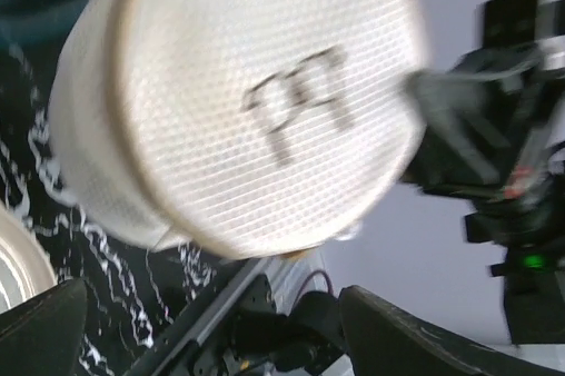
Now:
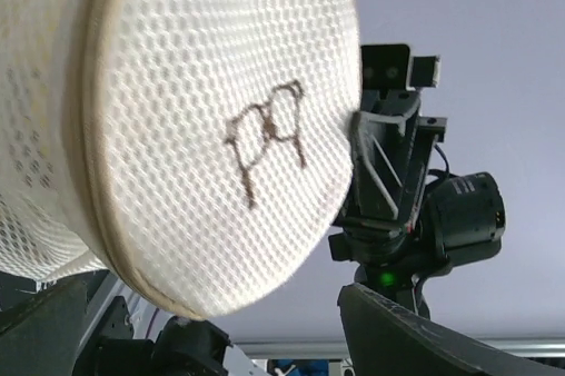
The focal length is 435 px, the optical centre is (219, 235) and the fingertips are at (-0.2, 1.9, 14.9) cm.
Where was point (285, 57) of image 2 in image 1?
[314, 28]
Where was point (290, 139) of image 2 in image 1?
[328, 103]
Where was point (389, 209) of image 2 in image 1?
[475, 172]
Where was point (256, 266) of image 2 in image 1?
[296, 214]
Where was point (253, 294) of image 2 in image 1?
[294, 239]
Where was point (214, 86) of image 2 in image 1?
[229, 61]
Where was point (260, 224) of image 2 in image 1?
[300, 177]
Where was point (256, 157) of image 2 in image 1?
[283, 121]
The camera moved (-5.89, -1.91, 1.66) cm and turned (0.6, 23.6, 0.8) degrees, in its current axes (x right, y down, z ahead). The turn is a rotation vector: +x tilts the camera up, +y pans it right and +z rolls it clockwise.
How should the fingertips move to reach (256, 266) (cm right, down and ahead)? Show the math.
In image 1: (296, 214)
Lens distortion: small
Corrected for the turn = (296, 214) rotated by (-0.6, -23.6, -0.8) degrees = (114, 219)
Shift in x = 114 - 256 = -142 px
Pixels from centre = 114 - 219 = -105 px
Depth = (focal length × move right - pixels from centre × move ahead) / shift = (435 × (-5.89) - (-105) × 1.66) / (-142) = (-2562.15 - (-174.3)) / (-142) = -2387.85 / (-142) = 16.8 cm
Right of the camera = (x - centre x) × depth / focal length = (256 - 219) × 16.8 / 435 = 1.4 cm
Down from the camera = (y - centre y) × depth / focal length = (266 - 235) × 16.8 / 435 = 1.2 cm
From the fingertips = (right, down, depth) - fingertips = (1.4, 1.2, 16.8) - (-0.2, 1.9, 14.9) = (1.6, -0.7, 1.9) cm
Between the fingers? no
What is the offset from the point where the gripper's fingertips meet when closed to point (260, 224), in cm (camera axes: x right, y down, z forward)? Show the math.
In image 1: (300, 177)
Lens distortion: small
Corrected for the turn = (300, 177) rotated by (-0.6, -23.6, -0.8) degrees = (117, 181)
Shift in x = 117 - 260 = -143 px
Pixels from centre = 117 - 219 = -102 px
Depth = (focal length × move right - pixels from centre × move ahead) / shift = (435 × (-5.89) - (-102) × 1.66) / (-143) = (-2562.15 - (-169.32)) / (-143) = -2392.83 / (-143) = 16.7 cm
Right of the camera = (x - centre x) × depth / focal length = (260 - 219) × 16.7 / 435 = 1.6 cm
Down from the camera = (y - centre y) × depth / focal length = (224 - 235) × 16.7 / 435 = -0.4 cm
From the fingertips = (right, down, depth) - fingertips = (1.6, -0.4, 16.7) - (-0.2, 1.9, 14.9) = (1.8, -2.3, 1.8) cm
Between the fingers? no
